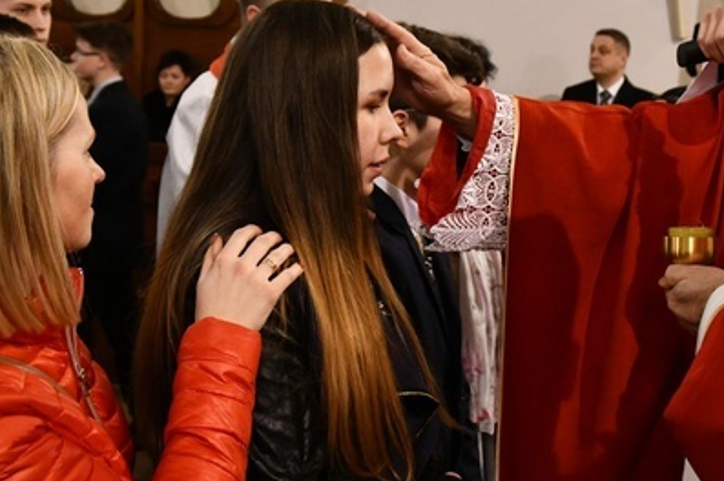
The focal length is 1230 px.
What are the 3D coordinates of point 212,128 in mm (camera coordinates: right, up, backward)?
(-237, 179, -1979)

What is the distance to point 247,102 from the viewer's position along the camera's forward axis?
194 cm

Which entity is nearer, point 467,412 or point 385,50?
point 385,50

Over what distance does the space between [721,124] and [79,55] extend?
4.59 metres

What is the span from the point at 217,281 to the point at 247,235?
9 cm

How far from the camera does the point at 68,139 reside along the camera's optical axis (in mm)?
1678

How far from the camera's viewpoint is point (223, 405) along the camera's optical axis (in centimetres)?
168

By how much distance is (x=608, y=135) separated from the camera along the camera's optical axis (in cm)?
229

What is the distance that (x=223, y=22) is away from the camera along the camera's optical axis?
779cm

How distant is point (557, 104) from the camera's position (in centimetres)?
231

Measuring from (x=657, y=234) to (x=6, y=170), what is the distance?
1192 mm

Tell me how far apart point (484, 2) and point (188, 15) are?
1.90 m

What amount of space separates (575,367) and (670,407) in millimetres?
912

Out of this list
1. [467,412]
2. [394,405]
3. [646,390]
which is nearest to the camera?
[394,405]

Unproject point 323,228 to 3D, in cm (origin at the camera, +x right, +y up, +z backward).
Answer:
(-6, 2, -188)

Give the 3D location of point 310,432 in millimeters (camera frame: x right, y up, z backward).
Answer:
(-72, -274, -1797)

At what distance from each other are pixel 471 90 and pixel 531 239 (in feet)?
0.98

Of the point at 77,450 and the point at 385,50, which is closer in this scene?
the point at 77,450

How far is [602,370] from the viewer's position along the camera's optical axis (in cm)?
226

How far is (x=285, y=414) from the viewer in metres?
1.78

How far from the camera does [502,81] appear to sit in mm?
7753

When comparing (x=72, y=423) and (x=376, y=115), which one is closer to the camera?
(x=72, y=423)

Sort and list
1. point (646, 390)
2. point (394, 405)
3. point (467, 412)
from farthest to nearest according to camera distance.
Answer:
point (467, 412) > point (646, 390) > point (394, 405)
